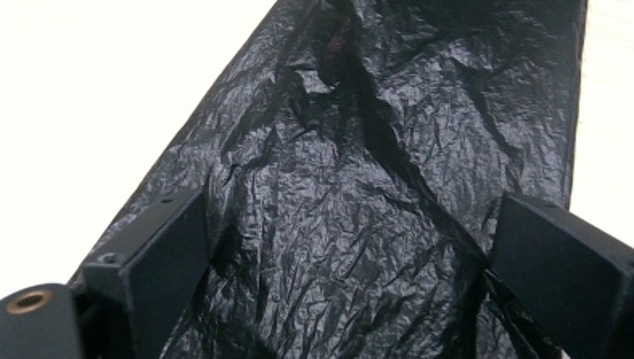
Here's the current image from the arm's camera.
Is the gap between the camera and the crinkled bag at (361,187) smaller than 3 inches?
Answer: No
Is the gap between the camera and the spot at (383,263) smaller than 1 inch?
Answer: No
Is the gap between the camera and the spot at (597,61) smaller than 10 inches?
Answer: Yes
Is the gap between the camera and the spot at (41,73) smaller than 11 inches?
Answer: Yes
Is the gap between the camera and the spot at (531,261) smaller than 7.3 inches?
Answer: Yes
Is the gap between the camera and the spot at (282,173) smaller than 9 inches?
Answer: Yes
